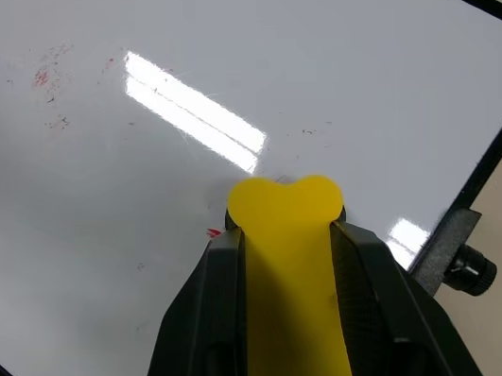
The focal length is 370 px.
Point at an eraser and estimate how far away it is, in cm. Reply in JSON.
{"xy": [286, 263], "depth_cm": 10.0}
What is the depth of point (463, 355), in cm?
6.1
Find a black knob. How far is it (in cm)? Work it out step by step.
Pixel: (468, 268)
Edges: (461, 290), (482, 254)
Apparent size = sqrt((482 - 461)**2 + (290 - 254)**2) = 42 px
Physical size ~ 1.3 cm
Depth = focal length * physical size / apparent size = 370 * 1.3 / 42 = 11.5 cm
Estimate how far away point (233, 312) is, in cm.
6.6
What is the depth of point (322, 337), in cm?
9.7
